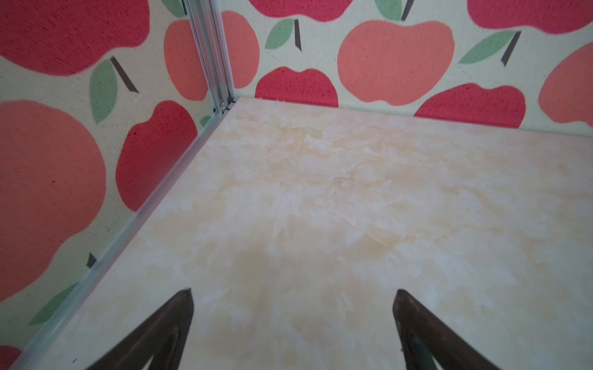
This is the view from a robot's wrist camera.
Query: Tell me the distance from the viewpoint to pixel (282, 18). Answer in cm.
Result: 36.2 centimeters
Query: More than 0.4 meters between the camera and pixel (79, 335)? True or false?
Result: False
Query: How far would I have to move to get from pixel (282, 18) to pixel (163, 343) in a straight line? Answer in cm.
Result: 43.0 centimeters
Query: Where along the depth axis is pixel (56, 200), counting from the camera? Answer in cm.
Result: 20.8 centimeters
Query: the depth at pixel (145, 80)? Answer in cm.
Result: 29.0 centimeters
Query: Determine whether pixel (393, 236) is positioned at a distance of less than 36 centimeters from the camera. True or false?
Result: True
